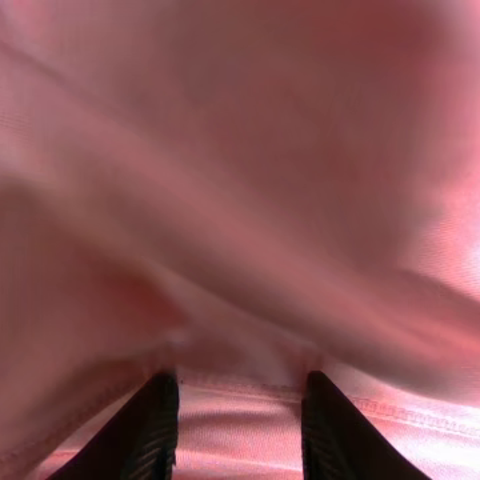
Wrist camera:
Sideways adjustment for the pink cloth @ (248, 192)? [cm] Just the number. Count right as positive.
+0.5

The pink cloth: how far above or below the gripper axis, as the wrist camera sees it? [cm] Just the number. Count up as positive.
+4.2

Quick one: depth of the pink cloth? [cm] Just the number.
8.8

